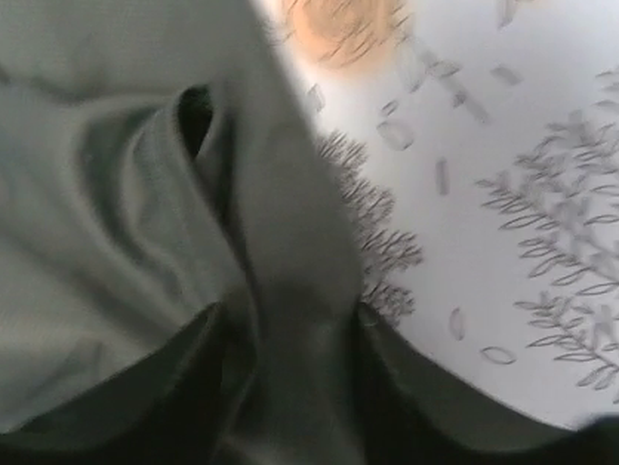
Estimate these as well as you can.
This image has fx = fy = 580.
Tell me the distance from the viewpoint to the spot at pixel [530, 11]. In cm, please. No need to be exact.
13 cm
Need depth of the spot at pixel [135, 406] from the camera. In cm, please. No need to be exact.
8 cm
How far from the camera would you say the spot at pixel [253, 139] is in cm? No need to be exact.
15 cm
What's the depth of the spot at pixel [517, 196] in this frame in cm? No need to be exact.
14 cm
